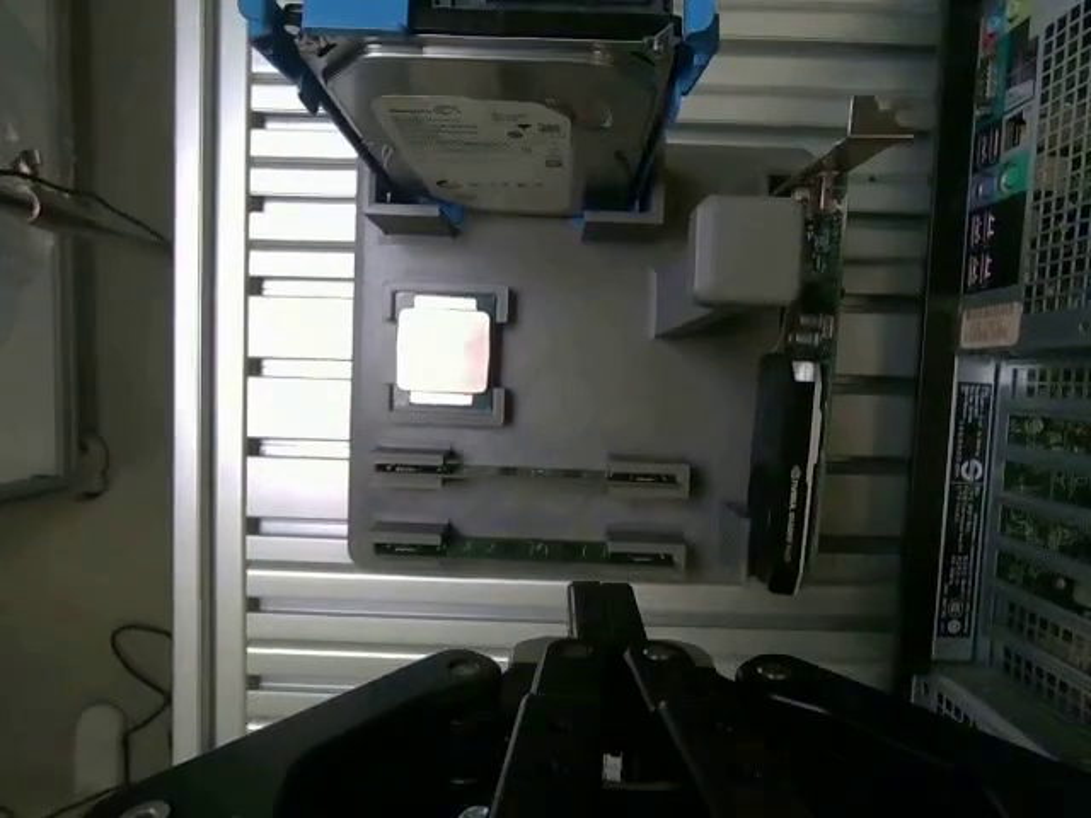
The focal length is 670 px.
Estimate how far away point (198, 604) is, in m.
0.34
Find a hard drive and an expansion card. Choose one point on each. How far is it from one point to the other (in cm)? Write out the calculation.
Hard drive: pixel (493, 121), depth ≈ 20.9 cm
Expansion card: pixel (795, 426), depth ≈ 24.7 cm
Difference in the image plane ≈ 14.5 cm
Depth difference = 24.7 - 20.9 = 3.8 cm
Straight-line distance = sqrt(difference in the image plane^2 + depth difference^2) = sqrt(14.5^2 + 3.8^2) = 15.0 cm
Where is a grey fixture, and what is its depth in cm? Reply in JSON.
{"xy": [563, 401], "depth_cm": 32.0}
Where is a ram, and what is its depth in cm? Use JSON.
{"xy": [527, 549], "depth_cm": 32.4}
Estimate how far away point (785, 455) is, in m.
0.25
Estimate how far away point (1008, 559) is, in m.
0.29
